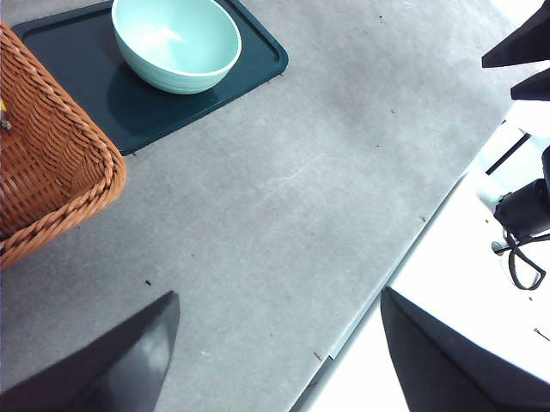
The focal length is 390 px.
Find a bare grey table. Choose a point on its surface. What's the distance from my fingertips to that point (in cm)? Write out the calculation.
Where the fingertips would meet: pixel (284, 300), depth ≈ 12.3 cm
Bare grey table: pixel (284, 197), depth ≈ 40.6 cm
Ahead = object depth − fingertip depth = 40.6 − 12.3 = 28.3 cm
Right of the fingertips ≈ 0.1 cm
Down from the fingertips ≈ -3.9 cm
Distance = √(ahead² + right² + down²) = √(28.3² + 0.1² + (-3.9)²) = 28.6 cm
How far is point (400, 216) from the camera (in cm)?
45.7
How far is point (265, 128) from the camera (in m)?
0.439
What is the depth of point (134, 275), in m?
0.317
